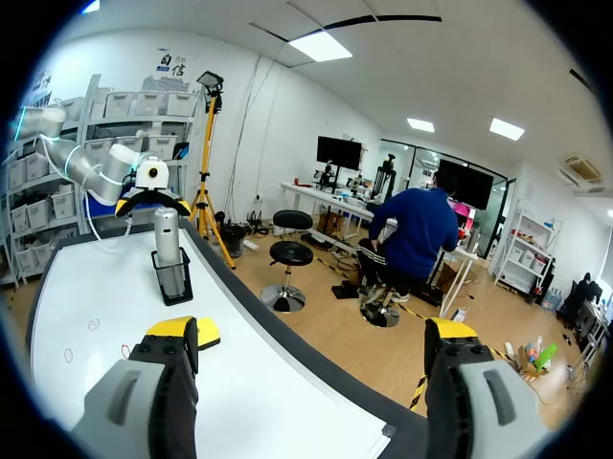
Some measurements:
**Question:** What's the distance from my viewpoint to the eraser at pixel 206,335? [inches] Number only.
**Answer:** 11.0

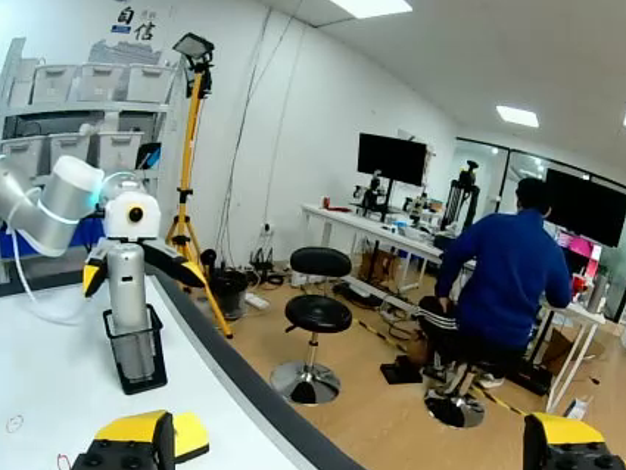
**Question:** What's the distance from my viewpoint to the eraser at pixel 187,438? [inches] Number only.
**Answer:** 10.6

